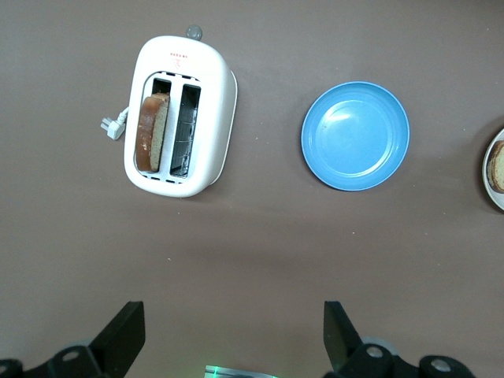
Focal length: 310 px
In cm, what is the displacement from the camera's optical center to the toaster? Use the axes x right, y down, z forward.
(-9.8, -16.8, 40.7)
